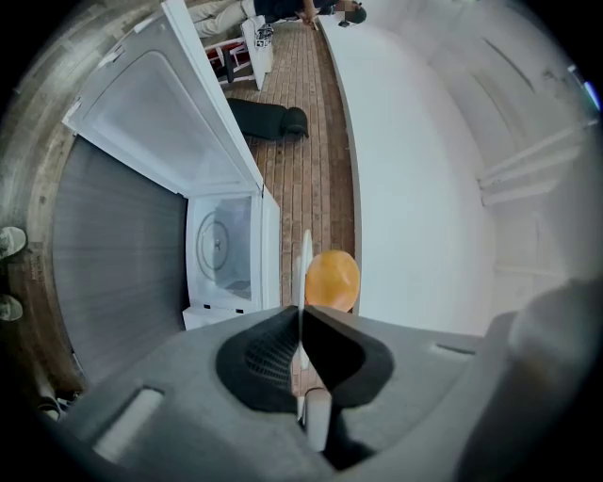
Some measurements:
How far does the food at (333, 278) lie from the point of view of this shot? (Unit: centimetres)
13.4 centimetres.
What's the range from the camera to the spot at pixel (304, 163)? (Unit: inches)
34.4 inches.
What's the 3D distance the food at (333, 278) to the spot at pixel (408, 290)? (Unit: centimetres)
89.2 centimetres.
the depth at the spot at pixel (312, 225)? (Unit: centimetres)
86.1 centimetres.
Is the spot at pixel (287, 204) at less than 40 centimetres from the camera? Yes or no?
No.
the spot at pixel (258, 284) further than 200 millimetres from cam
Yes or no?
Yes.
